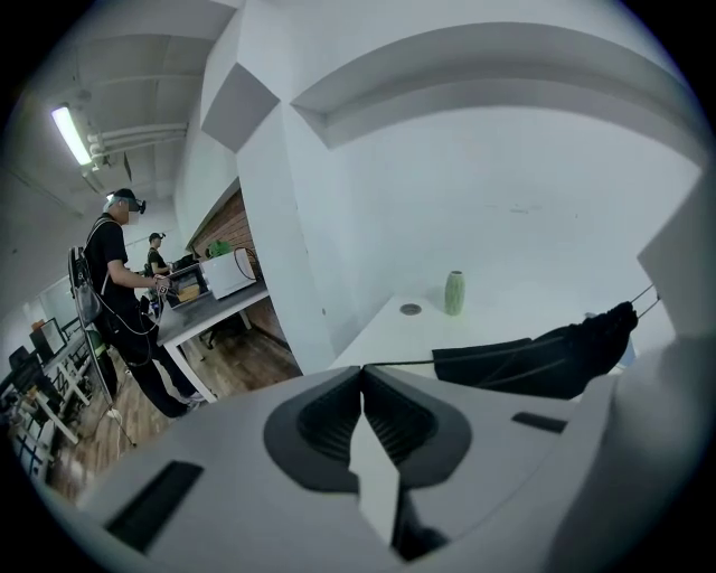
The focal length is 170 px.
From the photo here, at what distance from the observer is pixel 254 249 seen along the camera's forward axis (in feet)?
3.469

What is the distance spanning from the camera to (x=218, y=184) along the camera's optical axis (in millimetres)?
832

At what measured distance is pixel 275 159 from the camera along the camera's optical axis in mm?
433

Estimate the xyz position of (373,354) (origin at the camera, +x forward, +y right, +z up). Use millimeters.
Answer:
(376, 31, -157)

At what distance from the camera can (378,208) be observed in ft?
1.684

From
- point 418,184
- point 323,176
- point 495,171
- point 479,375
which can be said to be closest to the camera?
point 479,375

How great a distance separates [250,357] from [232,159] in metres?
1.551

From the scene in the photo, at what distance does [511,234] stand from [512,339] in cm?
26.4

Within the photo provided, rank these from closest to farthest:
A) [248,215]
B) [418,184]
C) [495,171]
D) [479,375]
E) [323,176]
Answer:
1. [479,375]
2. [495,171]
3. [418,184]
4. [323,176]
5. [248,215]

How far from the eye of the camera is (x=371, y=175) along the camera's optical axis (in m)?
0.476

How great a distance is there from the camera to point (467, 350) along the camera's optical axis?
0.315m

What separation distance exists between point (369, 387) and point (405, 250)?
483mm

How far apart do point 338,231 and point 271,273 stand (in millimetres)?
356

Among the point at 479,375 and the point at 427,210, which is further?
the point at 427,210

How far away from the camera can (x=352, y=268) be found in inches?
25.89

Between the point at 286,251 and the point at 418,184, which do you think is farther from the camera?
the point at 286,251

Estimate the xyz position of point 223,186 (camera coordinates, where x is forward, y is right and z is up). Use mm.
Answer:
(802, -867, 641)

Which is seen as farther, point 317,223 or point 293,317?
point 293,317

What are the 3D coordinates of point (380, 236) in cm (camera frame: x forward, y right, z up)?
(54.8, 7.1, 16.8)

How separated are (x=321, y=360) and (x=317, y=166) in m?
0.791

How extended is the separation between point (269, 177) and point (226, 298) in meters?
0.780

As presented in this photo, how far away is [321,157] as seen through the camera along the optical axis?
489 millimetres

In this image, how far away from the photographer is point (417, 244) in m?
0.493
